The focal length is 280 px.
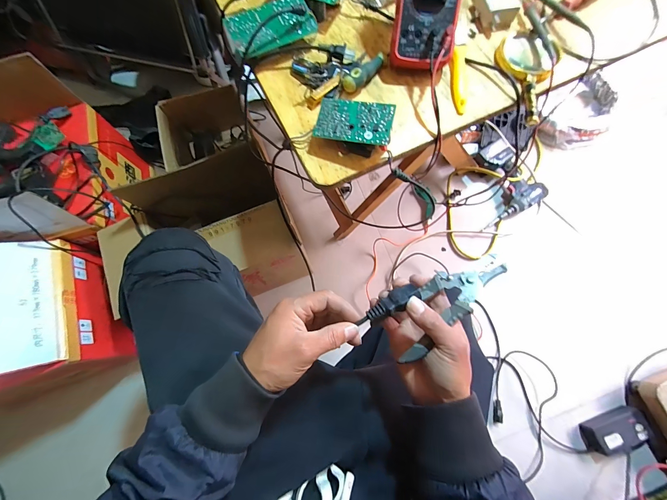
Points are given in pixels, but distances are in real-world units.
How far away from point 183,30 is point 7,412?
115.4 centimetres

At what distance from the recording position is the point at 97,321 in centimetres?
67.6

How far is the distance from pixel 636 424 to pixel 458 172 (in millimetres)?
813

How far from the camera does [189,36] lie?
29.72 inches

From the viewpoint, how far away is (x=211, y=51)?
81.3 cm

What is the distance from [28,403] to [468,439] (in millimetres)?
1161

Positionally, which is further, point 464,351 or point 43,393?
point 43,393

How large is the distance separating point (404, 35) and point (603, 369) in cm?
106.2

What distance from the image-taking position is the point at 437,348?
0.978ft

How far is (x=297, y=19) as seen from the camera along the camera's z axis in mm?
418

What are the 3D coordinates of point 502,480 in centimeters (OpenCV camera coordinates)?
(15.9, 21.8, 26.7)

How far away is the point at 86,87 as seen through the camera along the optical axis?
1052mm

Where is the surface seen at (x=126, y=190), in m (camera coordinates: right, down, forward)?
(-0.422, -0.121, 0.576)

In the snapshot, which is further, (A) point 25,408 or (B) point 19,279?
(A) point 25,408

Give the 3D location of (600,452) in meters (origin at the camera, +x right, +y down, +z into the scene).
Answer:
(0.676, 0.513, 0.716)

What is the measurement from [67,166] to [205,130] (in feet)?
1.302

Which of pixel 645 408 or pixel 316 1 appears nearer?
pixel 316 1

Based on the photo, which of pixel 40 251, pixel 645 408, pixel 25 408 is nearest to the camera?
pixel 40 251

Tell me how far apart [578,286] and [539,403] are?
0.530m

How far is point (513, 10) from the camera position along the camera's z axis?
428mm

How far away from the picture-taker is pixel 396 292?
0.322 metres

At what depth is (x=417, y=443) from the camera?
1.033 feet

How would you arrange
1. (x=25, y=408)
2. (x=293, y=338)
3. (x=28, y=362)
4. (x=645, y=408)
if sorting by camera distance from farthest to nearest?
(x=25, y=408) → (x=645, y=408) → (x=28, y=362) → (x=293, y=338)
